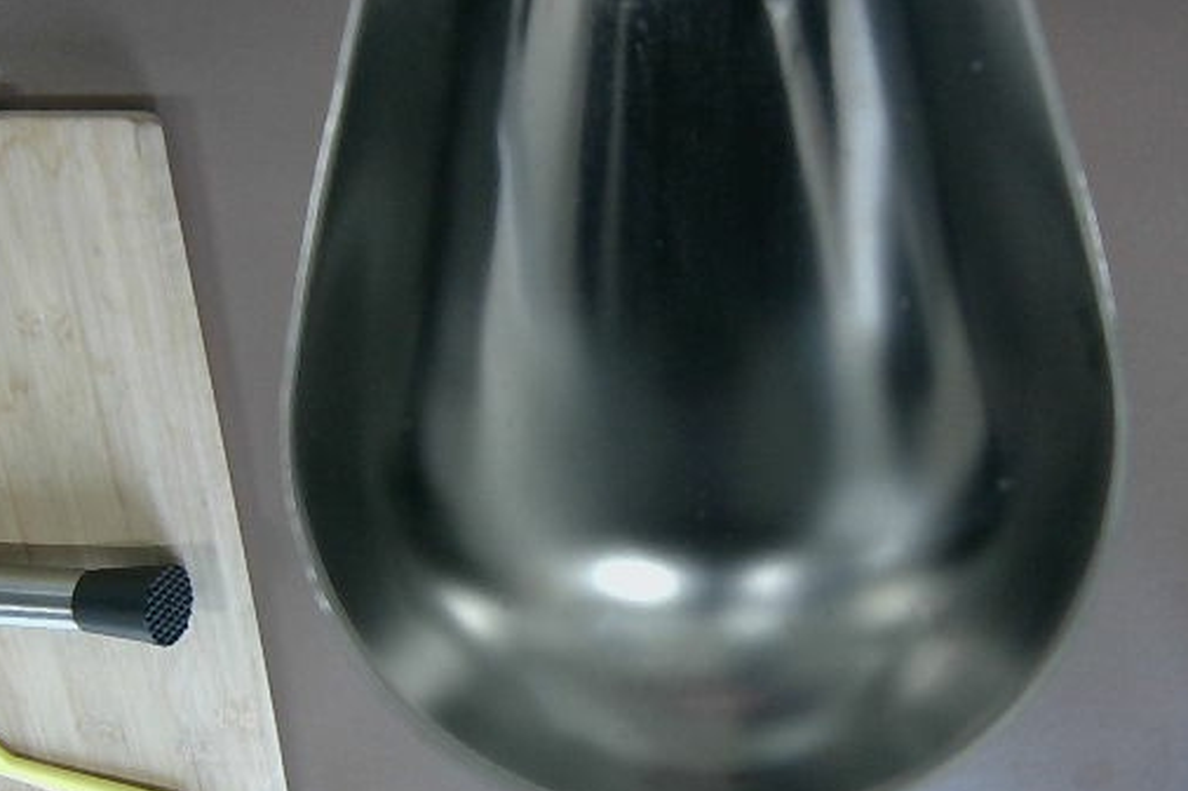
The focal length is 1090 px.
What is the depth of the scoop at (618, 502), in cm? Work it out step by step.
Real size ~ 12.3 cm
Opposite edges: (297, 502), (1107, 502)
Size in the image = 1107 - 297 = 810 px
Depth = focal length * real size / size in the image = 1090 * 12.3 / 810 = 16.6 cm
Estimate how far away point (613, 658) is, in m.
0.143
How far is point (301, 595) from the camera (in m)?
0.451
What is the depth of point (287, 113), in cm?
36.5
